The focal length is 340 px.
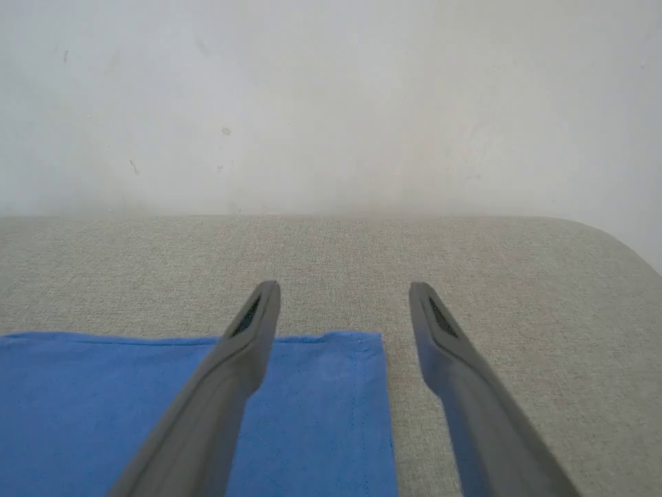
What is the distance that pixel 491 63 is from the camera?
0.35 m

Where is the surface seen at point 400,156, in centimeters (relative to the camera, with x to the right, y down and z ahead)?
(8.7, -11.5, 42.2)

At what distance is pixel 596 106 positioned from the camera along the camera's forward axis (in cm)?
37.5

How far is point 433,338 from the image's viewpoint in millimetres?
83

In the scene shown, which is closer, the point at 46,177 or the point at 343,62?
the point at 343,62

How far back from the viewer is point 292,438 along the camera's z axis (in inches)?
6.61

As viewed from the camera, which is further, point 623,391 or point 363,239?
point 363,239

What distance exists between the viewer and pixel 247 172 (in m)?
0.44

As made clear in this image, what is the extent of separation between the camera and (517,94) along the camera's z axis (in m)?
0.37

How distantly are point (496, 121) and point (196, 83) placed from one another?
34.2cm

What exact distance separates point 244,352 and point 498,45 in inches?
15.71

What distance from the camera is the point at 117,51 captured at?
0.35m

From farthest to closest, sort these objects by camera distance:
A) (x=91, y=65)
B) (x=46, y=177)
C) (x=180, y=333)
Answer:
(x=46, y=177), (x=91, y=65), (x=180, y=333)

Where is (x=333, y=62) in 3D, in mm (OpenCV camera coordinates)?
(2, -195, 353)

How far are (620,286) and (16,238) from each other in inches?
21.16

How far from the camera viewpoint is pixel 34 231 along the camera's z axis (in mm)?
326

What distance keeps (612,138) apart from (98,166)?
0.65 m

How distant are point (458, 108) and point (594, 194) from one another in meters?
0.25

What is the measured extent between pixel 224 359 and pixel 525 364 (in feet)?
0.65

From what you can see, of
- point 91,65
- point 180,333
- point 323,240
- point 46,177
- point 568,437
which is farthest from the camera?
point 46,177

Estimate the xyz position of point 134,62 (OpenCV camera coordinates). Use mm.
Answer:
(-205, -194, 355)

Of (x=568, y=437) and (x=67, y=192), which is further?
(x=67, y=192)

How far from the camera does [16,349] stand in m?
0.21
